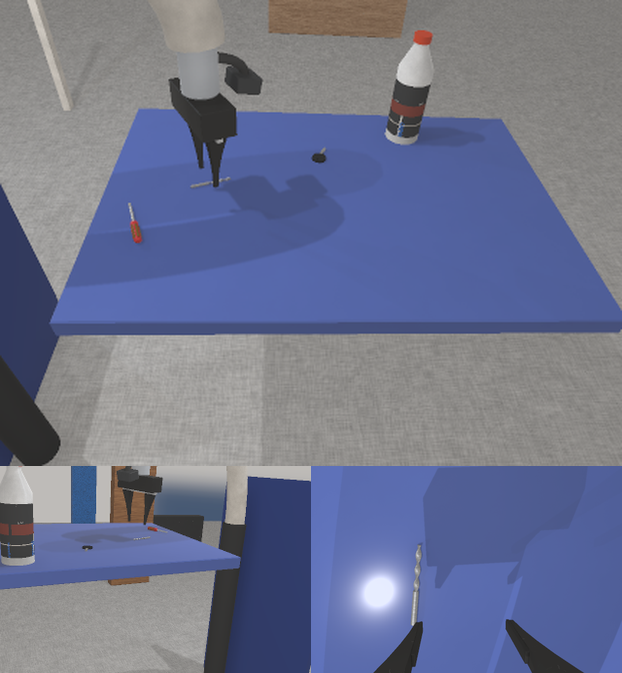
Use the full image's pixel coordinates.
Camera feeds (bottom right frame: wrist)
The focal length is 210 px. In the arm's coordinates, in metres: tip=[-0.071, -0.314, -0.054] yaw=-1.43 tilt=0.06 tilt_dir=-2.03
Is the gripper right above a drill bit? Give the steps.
Drill bit: at (416, 587)
Spot straight below the gripper: (457, 600)
Offset right in the image ≈ -0.032 m
Offset up in the image ≈ 0.014 m
Image right, in the arm's axes = (cos(yaw), sin(yaw)) = (cos(-1.43), sin(-1.43)) = (0.140, -0.990)
Image up, in the arm's axes = (-sin(yaw), cos(yaw)) = (0.990, 0.140)
Move = offset right * image right + offset up * image up = -0.032 * (0.140, -0.990) + 0.014 * (0.990, 0.140) = (0.009, 0.034) m
Goal = tip + move = (-0.071, -0.314) + (0.009, 0.034) = (-0.062, -0.280) m
Distance to move = sqrt(0.009^2 + 0.034^2) = 0.035 m
Lined up (within 0.02 m)? 0.035 >= 0.02, so no
